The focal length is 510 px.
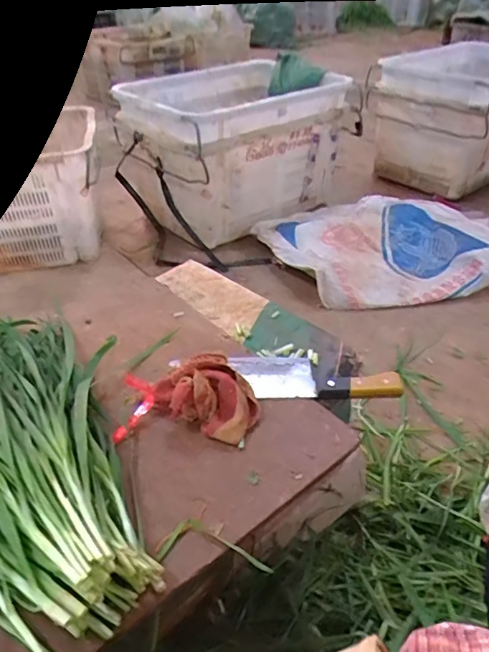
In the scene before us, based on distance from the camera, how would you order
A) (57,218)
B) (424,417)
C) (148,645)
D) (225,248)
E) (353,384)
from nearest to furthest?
(148,645) < (353,384) < (424,417) < (57,218) < (225,248)

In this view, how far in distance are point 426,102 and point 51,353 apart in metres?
1.545

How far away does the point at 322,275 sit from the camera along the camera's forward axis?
132.9 centimetres

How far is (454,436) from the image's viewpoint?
1.018 m

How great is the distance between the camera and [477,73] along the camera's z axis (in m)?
1.597

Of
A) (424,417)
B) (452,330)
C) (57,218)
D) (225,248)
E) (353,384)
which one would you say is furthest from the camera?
(225,248)

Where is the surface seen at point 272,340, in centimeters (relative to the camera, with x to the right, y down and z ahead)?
(3.7, 1.9, 67.8)

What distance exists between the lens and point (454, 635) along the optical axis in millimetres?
307

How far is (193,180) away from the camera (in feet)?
4.611

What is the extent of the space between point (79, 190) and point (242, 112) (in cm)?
48.2

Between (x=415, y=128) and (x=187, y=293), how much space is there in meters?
1.346

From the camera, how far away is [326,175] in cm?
172.6

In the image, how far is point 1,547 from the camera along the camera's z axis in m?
0.387

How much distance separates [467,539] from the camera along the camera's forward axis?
80.8cm

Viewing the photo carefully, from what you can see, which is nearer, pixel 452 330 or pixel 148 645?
pixel 148 645

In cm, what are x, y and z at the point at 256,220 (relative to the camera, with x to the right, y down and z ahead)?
(3.7, -32.9, 160.0)

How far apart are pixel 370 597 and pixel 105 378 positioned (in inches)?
16.42

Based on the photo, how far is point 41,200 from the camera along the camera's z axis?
1.366 m

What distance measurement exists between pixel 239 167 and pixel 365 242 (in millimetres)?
417

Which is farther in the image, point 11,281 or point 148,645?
point 11,281

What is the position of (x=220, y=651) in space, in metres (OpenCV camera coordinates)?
(-0.024, 0.325, 0.513)

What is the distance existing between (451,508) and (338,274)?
64.8 cm

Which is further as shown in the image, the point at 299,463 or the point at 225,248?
the point at 225,248
